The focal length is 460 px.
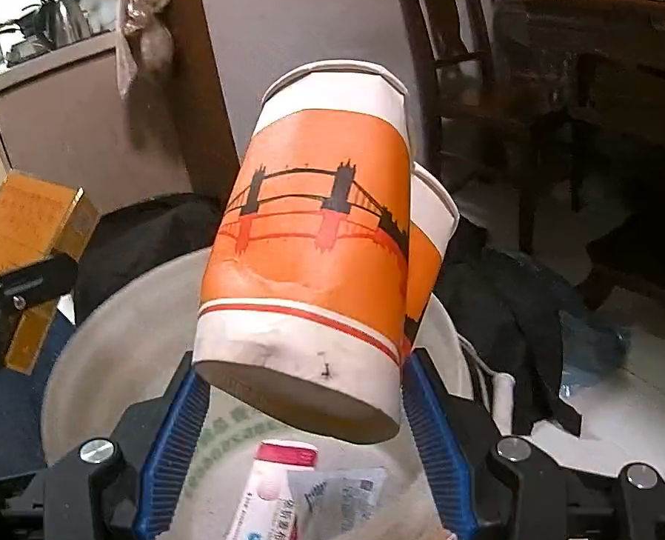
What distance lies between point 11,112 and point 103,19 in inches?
38.87

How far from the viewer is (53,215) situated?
6.67 inches

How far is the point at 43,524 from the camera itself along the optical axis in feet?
0.187

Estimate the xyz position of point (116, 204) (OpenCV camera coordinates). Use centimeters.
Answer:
(-64.2, -19.4, 122.7)

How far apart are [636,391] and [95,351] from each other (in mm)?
979

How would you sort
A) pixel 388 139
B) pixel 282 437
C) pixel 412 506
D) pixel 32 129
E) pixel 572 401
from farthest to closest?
pixel 32 129
pixel 572 401
pixel 282 437
pixel 412 506
pixel 388 139

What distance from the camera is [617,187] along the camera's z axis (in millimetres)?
1266

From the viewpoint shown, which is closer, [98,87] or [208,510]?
[208,510]

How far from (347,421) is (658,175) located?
1.016 metres

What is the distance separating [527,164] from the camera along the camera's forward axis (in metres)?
1.109

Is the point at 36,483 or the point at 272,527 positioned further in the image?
the point at 272,527

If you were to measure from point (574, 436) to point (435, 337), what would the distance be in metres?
0.685

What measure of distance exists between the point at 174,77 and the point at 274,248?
1139 mm

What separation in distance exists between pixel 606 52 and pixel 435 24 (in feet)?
3.286

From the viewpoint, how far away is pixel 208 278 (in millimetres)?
102

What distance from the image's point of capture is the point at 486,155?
63.59 inches

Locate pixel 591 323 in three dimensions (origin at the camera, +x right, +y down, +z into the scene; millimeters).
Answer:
(548, 116, 839)

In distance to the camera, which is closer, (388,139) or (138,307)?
(388,139)

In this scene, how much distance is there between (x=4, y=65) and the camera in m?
2.190

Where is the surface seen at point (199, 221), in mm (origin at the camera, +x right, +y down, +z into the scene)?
(-287, -105, 943)

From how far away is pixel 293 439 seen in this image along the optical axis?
42.9cm

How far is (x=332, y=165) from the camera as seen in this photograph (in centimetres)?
10.3

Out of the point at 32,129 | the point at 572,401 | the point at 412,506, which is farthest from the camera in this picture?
the point at 32,129
